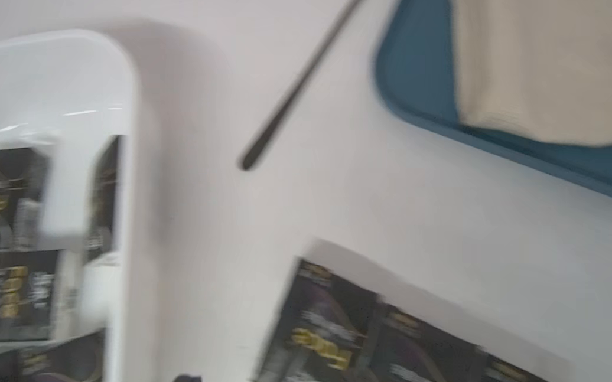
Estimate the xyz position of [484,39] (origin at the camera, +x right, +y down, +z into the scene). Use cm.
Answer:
(10.0, -8.3, 24.8)

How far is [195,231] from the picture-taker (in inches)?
9.34

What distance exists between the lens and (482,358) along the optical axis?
205 millimetres

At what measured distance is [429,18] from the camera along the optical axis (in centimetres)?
27.1

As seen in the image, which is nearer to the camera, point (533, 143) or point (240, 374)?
point (240, 374)

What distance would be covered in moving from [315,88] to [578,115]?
0.140m

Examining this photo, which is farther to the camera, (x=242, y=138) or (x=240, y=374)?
(x=242, y=138)

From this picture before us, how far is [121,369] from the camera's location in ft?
0.525

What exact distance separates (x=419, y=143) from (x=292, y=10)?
0.124 m

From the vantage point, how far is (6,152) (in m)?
0.232

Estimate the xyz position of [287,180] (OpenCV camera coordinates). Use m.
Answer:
(-0.013, -0.007, 0.248)

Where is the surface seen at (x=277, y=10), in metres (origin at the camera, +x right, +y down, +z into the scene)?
(-0.021, -0.123, 0.283)

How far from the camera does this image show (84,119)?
243 mm

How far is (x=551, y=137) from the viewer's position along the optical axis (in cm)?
23.7

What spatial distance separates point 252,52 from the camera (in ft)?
0.896

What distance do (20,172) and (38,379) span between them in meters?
0.117

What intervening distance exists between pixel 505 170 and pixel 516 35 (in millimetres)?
72

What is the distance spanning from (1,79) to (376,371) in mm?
265

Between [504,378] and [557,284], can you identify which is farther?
[557,284]

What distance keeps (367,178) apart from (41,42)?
0.205m

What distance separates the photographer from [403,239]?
0.793ft
